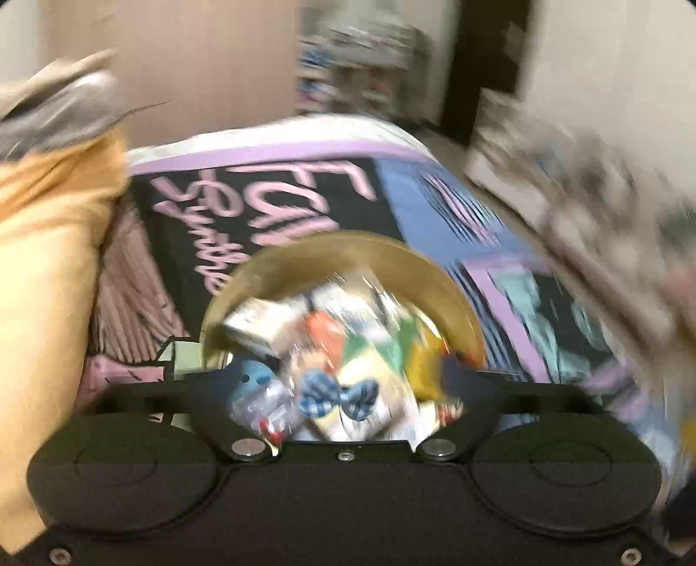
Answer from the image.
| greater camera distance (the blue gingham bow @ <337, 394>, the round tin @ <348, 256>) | the round tin |
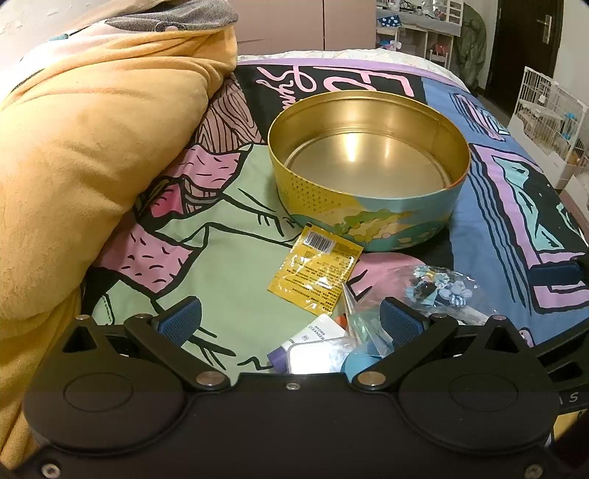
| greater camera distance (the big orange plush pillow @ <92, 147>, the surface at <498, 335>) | the big orange plush pillow @ <92, 147> |
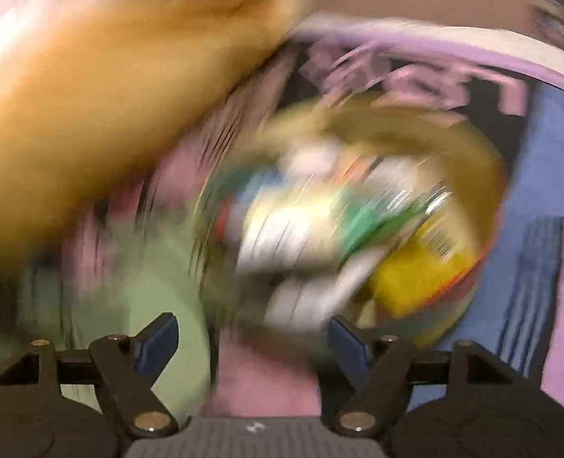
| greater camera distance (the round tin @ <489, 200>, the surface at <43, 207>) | the surface at <43, 207> |
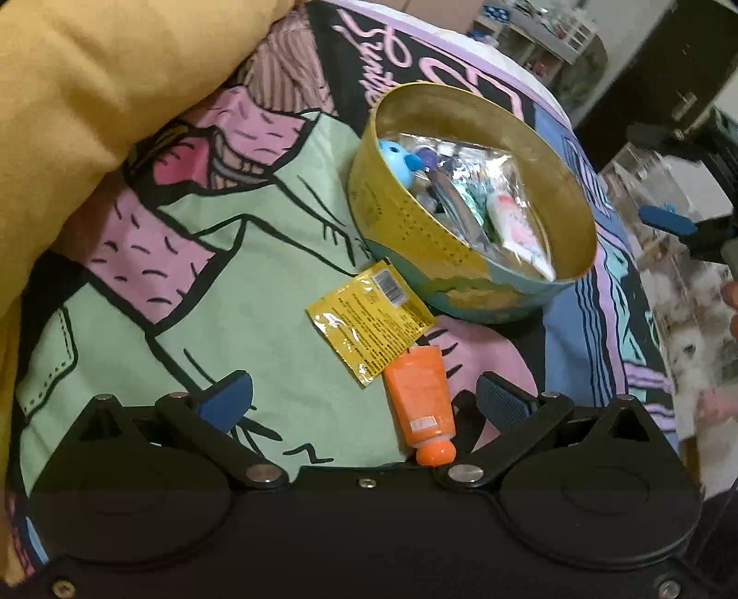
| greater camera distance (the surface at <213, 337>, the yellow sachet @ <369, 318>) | the yellow sachet @ <369, 318> |
